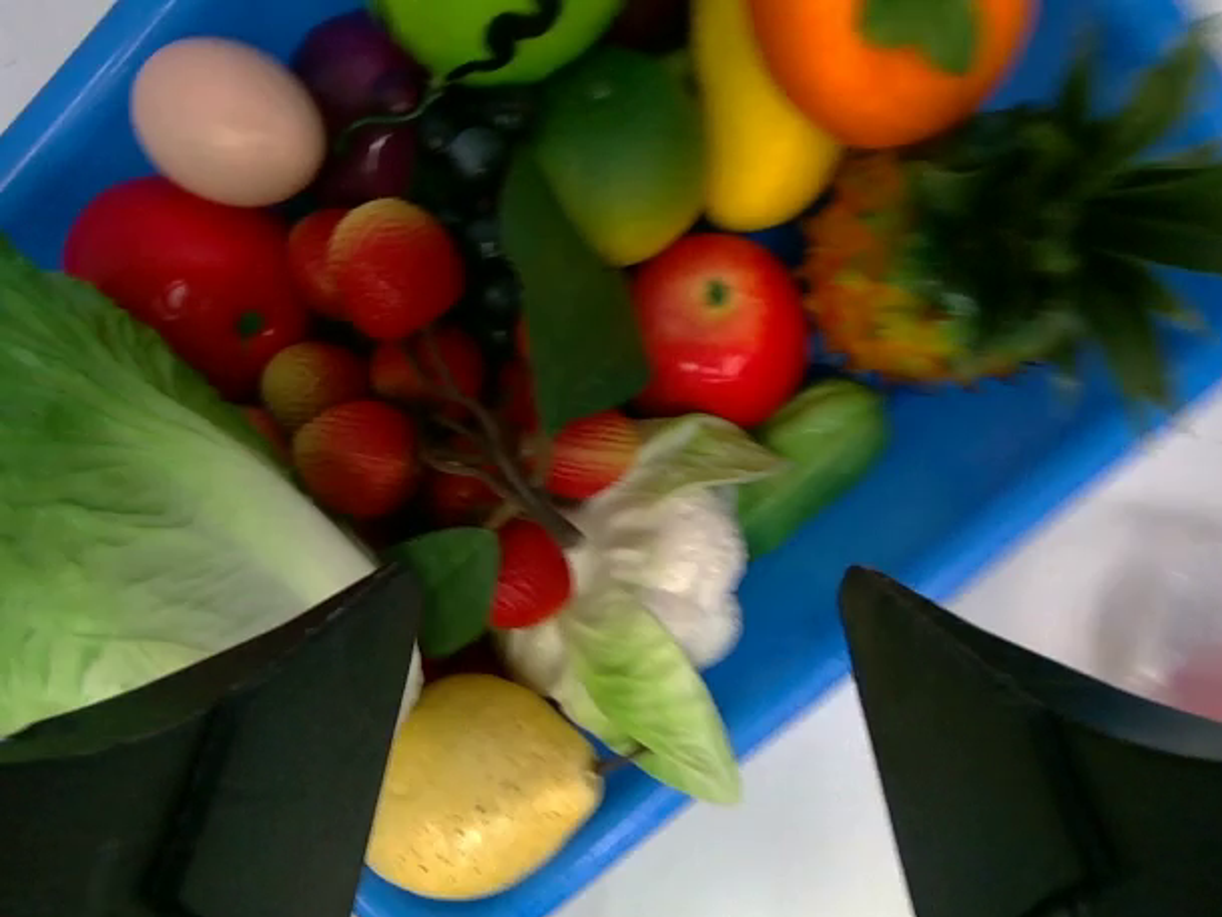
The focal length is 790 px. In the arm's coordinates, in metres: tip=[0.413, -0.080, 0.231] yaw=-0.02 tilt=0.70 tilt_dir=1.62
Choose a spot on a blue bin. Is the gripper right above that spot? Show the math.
Blue bin: at (984, 460)
Where the gripper would land: (658, 487)
Error right in the picture ≈ 0.112 m
Error up in the picture ≈ 0.010 m
Picture right, in the arm's axes = (cos(yaw), sin(yaw)) = (cos(-0.02), sin(-0.02)) = (1.000, -0.020)
Picture up, in the arm's axes = (-sin(yaw), cos(yaw)) = (0.020, 1.000)
Move = error right · picture right + error up · picture up = 0.112 · (1.000, -0.020) + 0.010 · (0.020, 1.000) = (0.112, 0.008) m
Goal = tip + move = (0.413, -0.080) + (0.112, 0.008) = (0.525, -0.072) m
Length of the move = √(0.112² + 0.008²) = 0.112 m
Lined up (within 0.02 m)? 0.112 ≥ 0.02, so no
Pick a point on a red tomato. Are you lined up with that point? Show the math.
Red tomato: at (193, 265)
Where the gripper would land: (658, 487)
Error right in the picture ≈ -0.148 m
Error up in the picture ≈ 0.071 m
Picture right, in the arm's axes = (cos(yaw), sin(yaw)) = (cos(-0.02), sin(-0.02)) = (1.000, -0.020)
Picture up, in the arm's axes = (-sin(yaw), cos(yaw)) = (0.020, 1.000)
Move = error right · picture right + error up · picture up = -0.148 · (1.000, -0.020) + 0.071 · (0.020, 1.000) = (-0.147, 0.074) m
Goal = tip + move = (0.413, -0.080) + (-0.147, 0.074) = (0.266, -0.006) m
Length of the move = √((-0.147)² + 0.074²) = 0.165 m
Lined up (within 0.02 m)? 0.165 ≥ 0.02, so no
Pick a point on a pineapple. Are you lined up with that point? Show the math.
Pineapple: at (984, 251)
Where the gripper would land: (658, 487)
Error right in the picture ≈ 0.095 m
Error up in the picture ≈ 0.076 m
Picture right, in the arm's axes = (cos(yaw), sin(yaw)) = (cos(-0.02), sin(-0.02)) = (1.000, -0.020)
Picture up, in the arm's axes = (-sin(yaw), cos(yaw)) = (0.020, 1.000)
Move = error right · picture right + error up · picture up = 0.095 · (1.000, -0.020) + 0.076 · (0.020, 1.000) = (0.097, 0.074) m
Goal = tip + move = (0.413, -0.080) + (0.097, 0.074) = (0.510, -0.006) m
Length of the move = √(0.097² + 0.074²) = 0.122 m
Lined up (within 0.02 m)? 0.122 ≥ 0.02, so no
